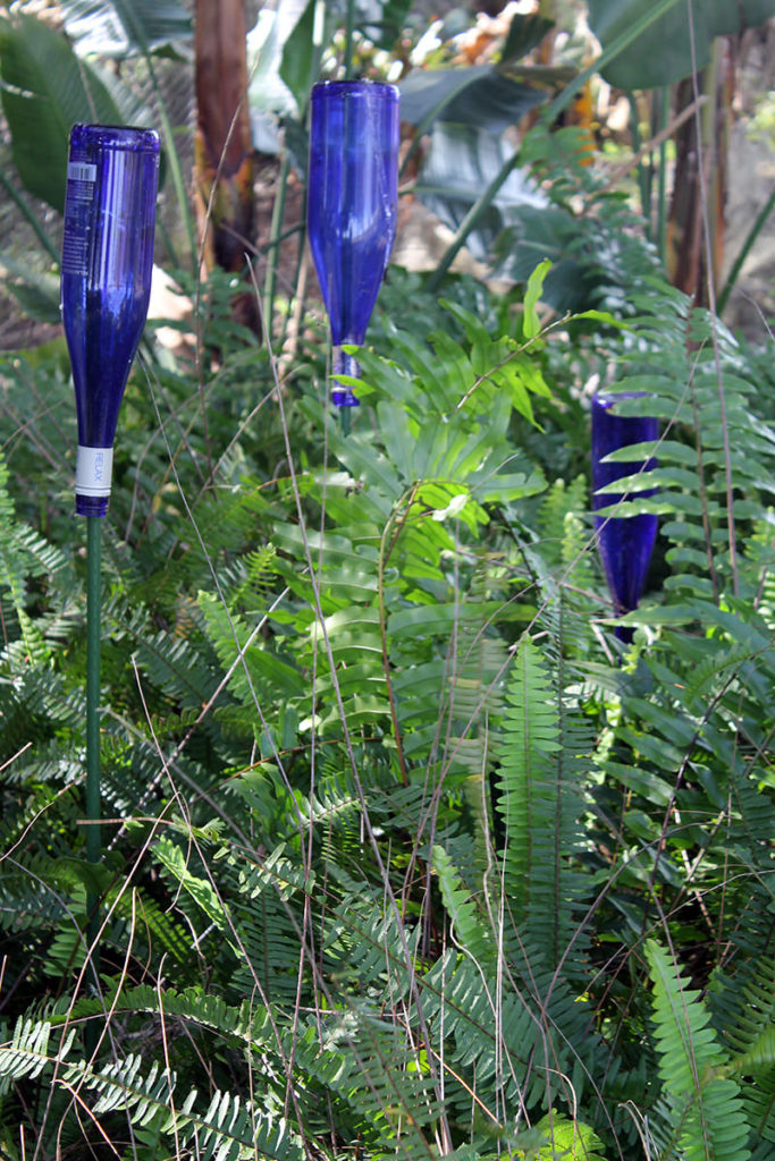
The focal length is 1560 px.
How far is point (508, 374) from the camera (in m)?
1.337
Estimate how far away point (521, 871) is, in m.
1.163
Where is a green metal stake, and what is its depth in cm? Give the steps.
Location: (93, 714)
Edge pixels: (93, 516), (97, 975)
Size in pixels = √((97 - 93)² + (975 - 516)²) = 459 px
Physical size ≈ 34.8 cm
Depth = focal length · physical size / size in pixels = 1560 · 34.8 / 459 = 118.3 cm
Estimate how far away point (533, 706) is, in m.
1.155
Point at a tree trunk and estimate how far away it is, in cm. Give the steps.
Location: (692, 179)
Edge pixels: (692, 297), (718, 40)
Size in pixels = √((718 - 692)² + (297 - 40)²) = 258 px
Physical size ≈ 43.4 cm
Depth = focal length · physical size / size in pixels = 1560 · 43.4 / 258 = 262.4 cm
